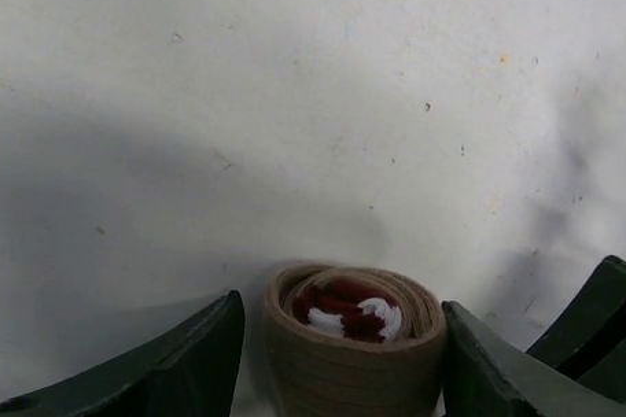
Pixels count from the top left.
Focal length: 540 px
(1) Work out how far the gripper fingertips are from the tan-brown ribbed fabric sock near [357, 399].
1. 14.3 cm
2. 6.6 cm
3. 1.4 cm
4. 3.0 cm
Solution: 4
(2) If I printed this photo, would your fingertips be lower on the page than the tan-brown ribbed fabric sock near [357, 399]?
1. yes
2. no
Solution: 2
